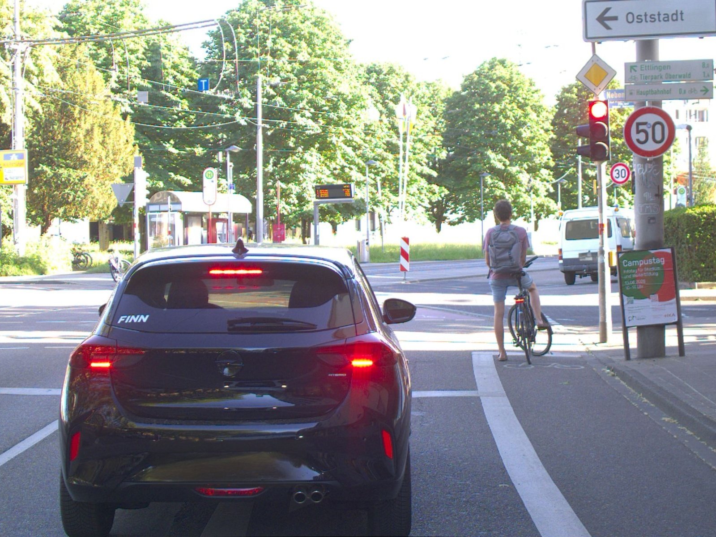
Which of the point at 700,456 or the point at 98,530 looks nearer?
the point at 98,530

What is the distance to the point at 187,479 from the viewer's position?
6844 millimetres

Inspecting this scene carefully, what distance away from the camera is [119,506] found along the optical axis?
22.8 feet

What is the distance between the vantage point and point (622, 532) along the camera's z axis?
25.9ft

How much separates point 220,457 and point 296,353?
58 cm

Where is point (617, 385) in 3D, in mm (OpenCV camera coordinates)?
(2582, 1160, 15305)

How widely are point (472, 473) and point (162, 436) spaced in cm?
323

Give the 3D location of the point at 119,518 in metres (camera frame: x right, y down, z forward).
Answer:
(-1.17, 1.22, 7.51)

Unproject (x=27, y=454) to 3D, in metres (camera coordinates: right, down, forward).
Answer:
(-2.26, 1.27, 10.48)

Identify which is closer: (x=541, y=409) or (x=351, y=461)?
(x=351, y=461)

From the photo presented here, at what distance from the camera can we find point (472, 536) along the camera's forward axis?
7.82 meters

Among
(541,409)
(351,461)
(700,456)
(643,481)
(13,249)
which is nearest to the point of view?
(351,461)

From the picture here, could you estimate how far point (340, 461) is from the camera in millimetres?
6889

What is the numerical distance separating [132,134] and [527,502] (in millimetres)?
56322

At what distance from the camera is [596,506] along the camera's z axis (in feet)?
28.2

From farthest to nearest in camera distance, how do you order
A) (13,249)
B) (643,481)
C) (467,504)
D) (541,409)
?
1. (13,249)
2. (541,409)
3. (643,481)
4. (467,504)

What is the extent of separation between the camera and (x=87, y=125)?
63.8 metres

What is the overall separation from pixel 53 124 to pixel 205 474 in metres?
58.3

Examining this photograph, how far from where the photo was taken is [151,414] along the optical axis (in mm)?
6913

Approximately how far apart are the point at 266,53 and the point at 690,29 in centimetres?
5774

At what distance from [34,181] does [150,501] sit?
163 feet

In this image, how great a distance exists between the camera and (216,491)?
6.85 meters

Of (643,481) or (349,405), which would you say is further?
(643,481)
